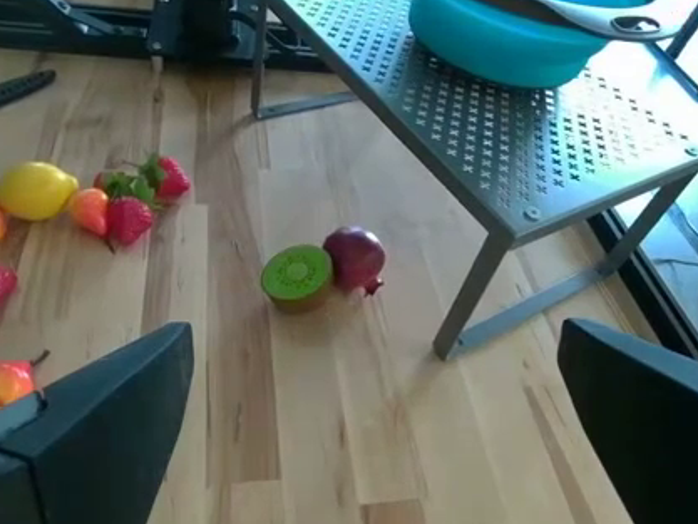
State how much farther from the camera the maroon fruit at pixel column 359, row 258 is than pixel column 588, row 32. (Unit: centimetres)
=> 9.3 centimeters
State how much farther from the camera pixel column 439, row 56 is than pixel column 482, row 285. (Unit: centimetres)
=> 5.3 centimeters
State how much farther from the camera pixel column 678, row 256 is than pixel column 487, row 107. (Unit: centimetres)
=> 146.9 centimeters
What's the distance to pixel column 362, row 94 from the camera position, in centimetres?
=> 36.8 centimeters
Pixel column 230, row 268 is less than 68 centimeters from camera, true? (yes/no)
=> yes
